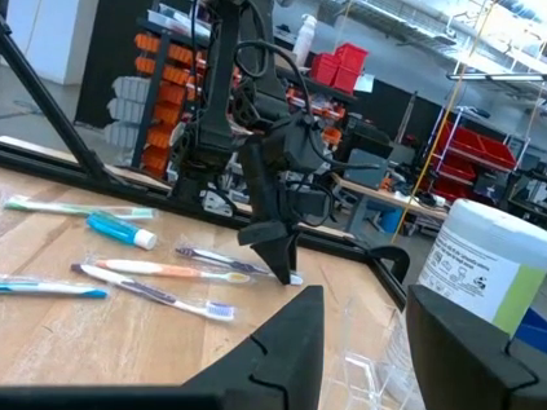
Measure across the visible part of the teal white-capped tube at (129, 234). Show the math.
Actual span ≈ 9.9 cm
Opposite edges: (88, 216), (154, 245)
Apparent span = √((154 - 88)² + (245 - 216)²) = 72 px
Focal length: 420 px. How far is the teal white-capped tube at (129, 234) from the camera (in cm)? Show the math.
Distance = focal length × actual span / apparent span = 420 × 9.9 / 72 = 57.8 cm
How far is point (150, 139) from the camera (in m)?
2.605
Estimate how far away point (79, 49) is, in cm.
412.3
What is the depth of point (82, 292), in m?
0.404
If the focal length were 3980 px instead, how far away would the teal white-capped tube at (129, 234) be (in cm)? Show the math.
Distance = focal length × actual span / apparent span = 3980 × 9.9 / 72 = 547.2 cm
